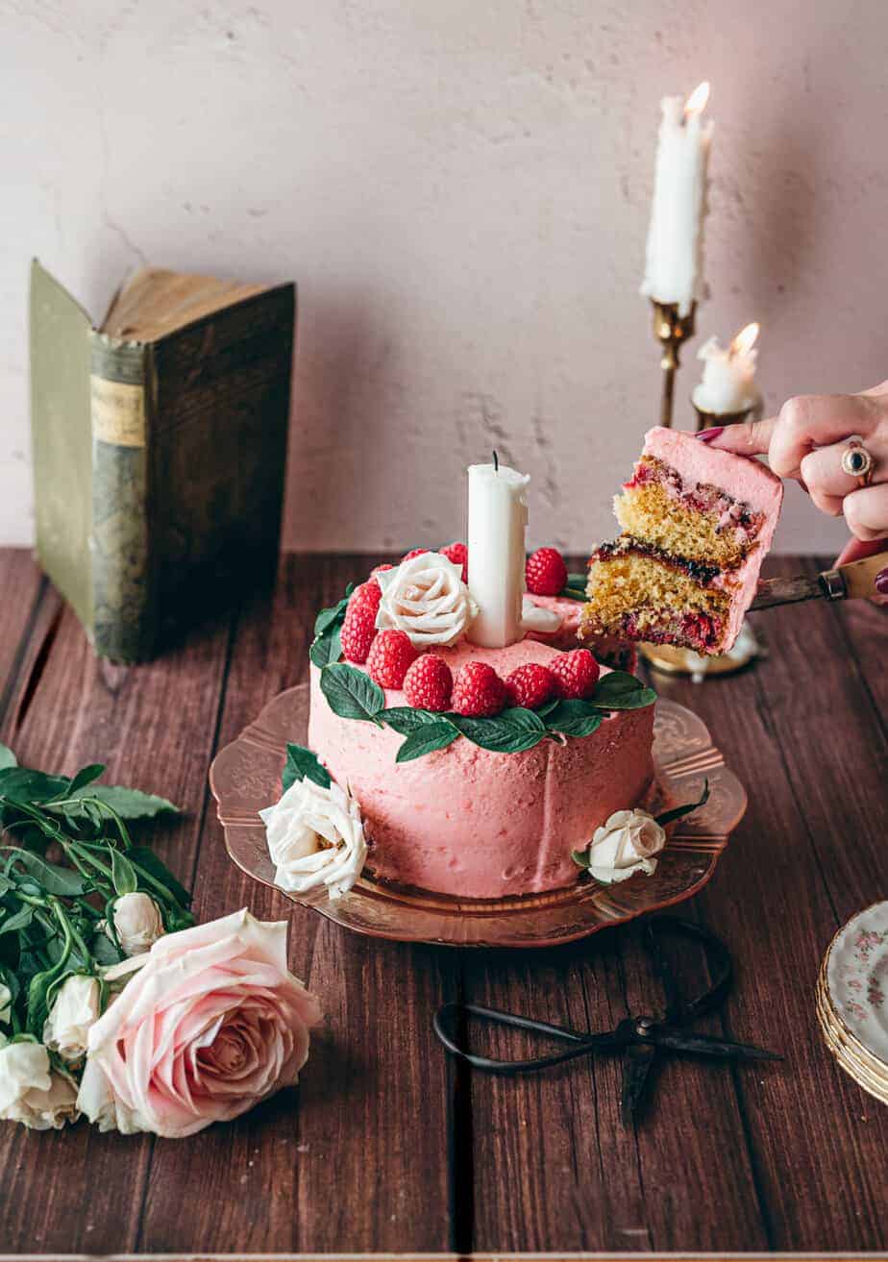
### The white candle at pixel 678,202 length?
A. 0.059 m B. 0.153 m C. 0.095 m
B

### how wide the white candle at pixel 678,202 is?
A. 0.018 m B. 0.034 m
B

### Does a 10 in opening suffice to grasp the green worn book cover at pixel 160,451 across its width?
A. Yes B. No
A

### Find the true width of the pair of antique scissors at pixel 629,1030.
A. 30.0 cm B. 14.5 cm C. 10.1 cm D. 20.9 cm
C

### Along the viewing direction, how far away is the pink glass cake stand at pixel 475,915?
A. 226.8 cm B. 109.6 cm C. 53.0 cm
B

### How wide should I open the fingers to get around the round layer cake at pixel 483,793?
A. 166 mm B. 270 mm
A

